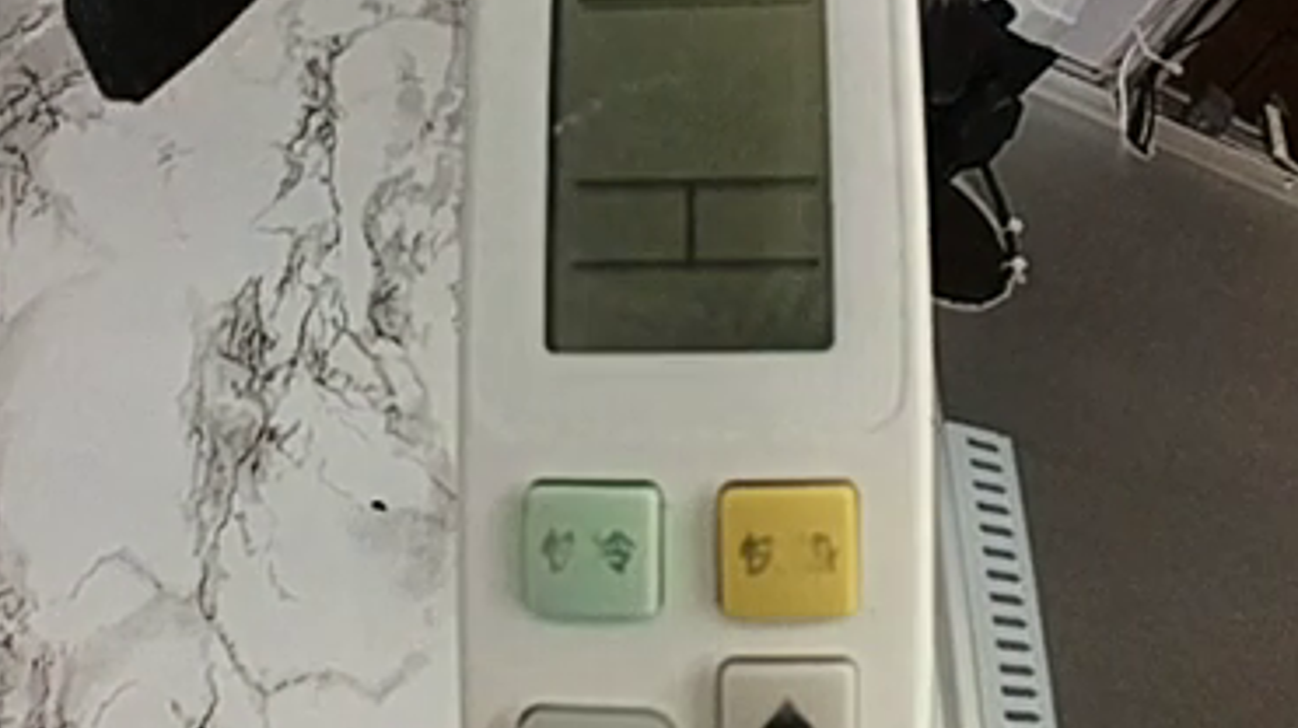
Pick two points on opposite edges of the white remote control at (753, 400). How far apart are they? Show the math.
Physical size ~ 3.4 cm
Edge pixels: (463, 400), (932, 400)
Apparent size = 932 - 463 = 469 px
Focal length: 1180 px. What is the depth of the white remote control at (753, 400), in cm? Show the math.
Depth = focal length * physical size / apparent size = 1180 * 3.4 / 469 = 8.6 cm
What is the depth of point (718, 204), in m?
0.086
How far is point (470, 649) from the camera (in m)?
0.082
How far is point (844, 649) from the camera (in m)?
0.080
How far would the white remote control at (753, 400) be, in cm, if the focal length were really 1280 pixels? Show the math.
Depth = focal length * physical size / apparent size = 1280 * 3.4 / 469 = 9.3 cm
